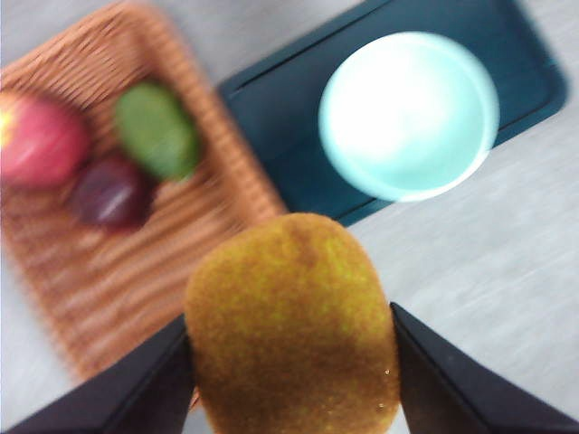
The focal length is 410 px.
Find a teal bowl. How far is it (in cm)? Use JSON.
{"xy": [409, 119], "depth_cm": 35.2}
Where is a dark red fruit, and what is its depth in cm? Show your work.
Pixel: (111, 194)
Edge pixels: (107, 225), (117, 153)
Apparent size = sqrt((117 - 107)^2 + (225 - 153)^2) = 73 px
Real size: about 5.5 cm
Distance from the camera = focal length * real size / apparent size = 410 * 5.5 / 73 = 30.9 cm
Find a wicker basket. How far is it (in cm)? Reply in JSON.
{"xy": [103, 288], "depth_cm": 34.9}
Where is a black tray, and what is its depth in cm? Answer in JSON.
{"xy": [272, 97], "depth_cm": 36.2}
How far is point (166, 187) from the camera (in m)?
0.358
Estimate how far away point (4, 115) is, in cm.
29.6
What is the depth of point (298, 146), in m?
0.360
